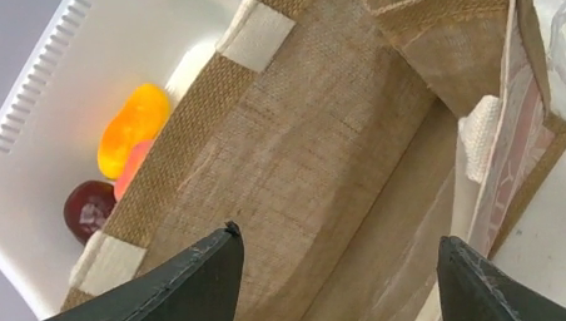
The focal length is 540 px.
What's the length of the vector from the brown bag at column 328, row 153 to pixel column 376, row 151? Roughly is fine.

61mm

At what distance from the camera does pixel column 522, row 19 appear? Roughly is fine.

240mm

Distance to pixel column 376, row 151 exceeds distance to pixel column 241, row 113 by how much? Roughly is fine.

90mm

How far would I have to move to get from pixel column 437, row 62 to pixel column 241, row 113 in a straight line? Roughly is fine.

124mm

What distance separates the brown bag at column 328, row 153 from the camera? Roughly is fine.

394mm

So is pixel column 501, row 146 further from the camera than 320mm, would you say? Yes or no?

no

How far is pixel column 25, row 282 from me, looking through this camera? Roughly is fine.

535mm

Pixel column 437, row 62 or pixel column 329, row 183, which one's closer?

pixel column 437, row 62

